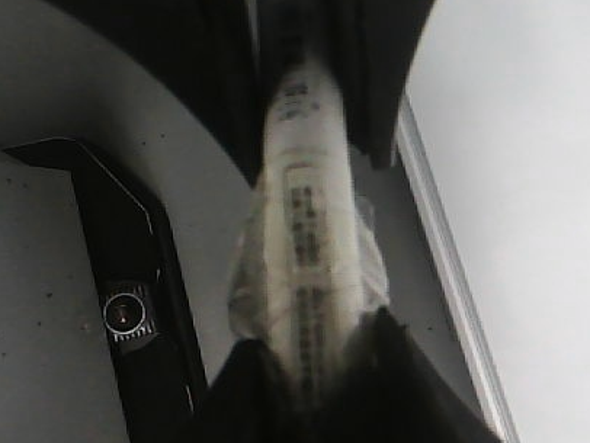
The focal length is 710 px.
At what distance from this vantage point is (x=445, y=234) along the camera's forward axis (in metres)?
0.402

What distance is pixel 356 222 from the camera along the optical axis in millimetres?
130

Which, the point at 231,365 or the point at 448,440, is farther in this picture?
the point at 231,365

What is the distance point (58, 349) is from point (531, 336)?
48.5 cm

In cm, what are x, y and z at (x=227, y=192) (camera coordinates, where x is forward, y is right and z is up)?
(97.5, -9.2, 4.0)

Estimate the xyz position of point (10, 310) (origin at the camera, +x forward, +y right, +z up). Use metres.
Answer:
(0.643, -0.249, -0.077)

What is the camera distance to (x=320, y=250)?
0.122 meters

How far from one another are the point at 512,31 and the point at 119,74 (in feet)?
2.380

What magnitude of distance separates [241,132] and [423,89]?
270 millimetres

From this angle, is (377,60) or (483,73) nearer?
(377,60)

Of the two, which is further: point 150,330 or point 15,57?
point 15,57

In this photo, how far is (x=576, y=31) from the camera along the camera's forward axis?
32.7 centimetres

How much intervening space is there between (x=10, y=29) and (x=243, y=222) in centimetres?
40.7

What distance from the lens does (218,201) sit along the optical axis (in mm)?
973

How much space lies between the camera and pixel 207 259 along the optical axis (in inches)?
38.05

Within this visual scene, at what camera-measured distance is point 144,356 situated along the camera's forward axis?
0.852 meters

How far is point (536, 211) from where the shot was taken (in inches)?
14.00

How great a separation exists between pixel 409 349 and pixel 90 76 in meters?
0.945

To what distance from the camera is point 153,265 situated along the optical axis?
88.5cm

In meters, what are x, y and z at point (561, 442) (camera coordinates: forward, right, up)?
(0.364, 0.136, -0.113)

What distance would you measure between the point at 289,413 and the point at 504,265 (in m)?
0.306

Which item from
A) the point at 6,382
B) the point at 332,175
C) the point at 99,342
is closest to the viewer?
the point at 332,175

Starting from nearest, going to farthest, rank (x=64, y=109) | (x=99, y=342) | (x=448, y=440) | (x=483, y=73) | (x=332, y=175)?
1. (x=448, y=440)
2. (x=332, y=175)
3. (x=483, y=73)
4. (x=99, y=342)
5. (x=64, y=109)
